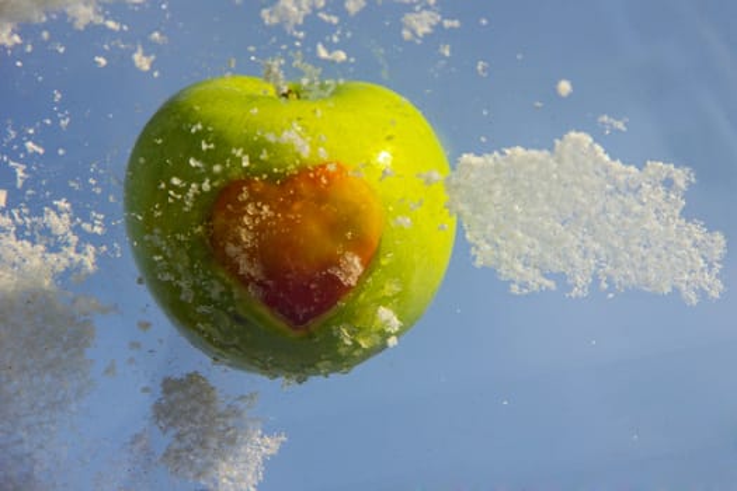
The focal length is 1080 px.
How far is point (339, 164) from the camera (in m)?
0.25
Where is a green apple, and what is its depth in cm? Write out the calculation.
Pixel: (288, 219)
Endpoints: (125, 185), (448, 256)
Span in the image = sqrt((448 - 125)^2 + (256 - 185)^2) = 331 px
Real span: about 7.8 cm
Distance = focal length * real span / span in the image = 1080 * 7.8 / 331 = 25.5 cm
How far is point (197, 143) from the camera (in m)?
0.25
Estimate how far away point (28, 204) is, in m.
0.30
